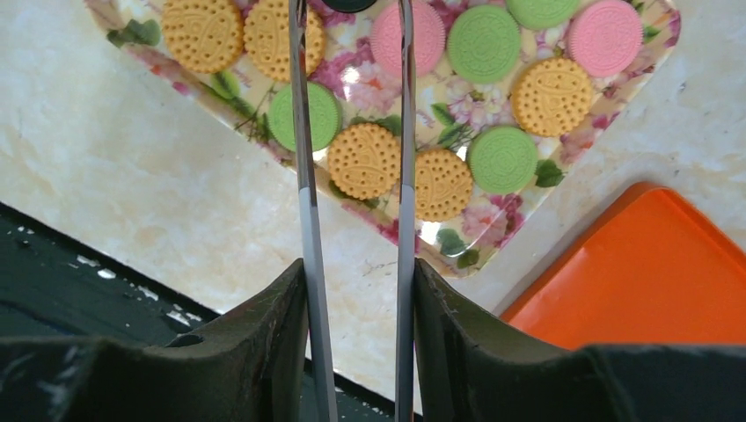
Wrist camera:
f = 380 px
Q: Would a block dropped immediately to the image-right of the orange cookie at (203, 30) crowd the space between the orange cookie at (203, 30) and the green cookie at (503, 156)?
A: yes
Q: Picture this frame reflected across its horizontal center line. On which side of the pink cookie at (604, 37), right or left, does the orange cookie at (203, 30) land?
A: left
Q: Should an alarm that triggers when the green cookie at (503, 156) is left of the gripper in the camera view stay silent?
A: yes
